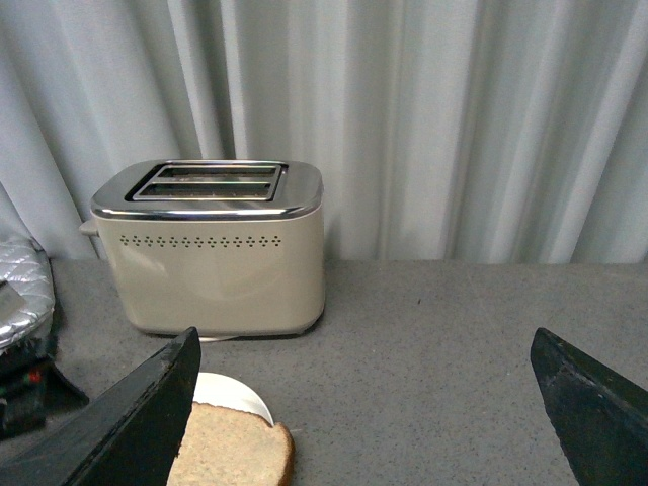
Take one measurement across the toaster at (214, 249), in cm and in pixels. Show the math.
Real span ≈ 23.4 cm
Opposite edges: (105, 249), (322, 249)
Apparent span = 322 − 105 = 217 px
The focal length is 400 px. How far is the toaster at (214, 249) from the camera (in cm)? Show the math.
Depth = focal length × real span / apparent span = 400 × 23.4 / 217 = 43.1 cm
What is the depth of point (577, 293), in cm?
58.1
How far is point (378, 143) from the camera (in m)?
0.60
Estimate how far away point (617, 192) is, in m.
0.60
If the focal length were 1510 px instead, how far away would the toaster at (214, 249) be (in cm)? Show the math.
Depth = focal length × real span / apparent span = 1510 × 23.4 / 217 = 162.8 cm
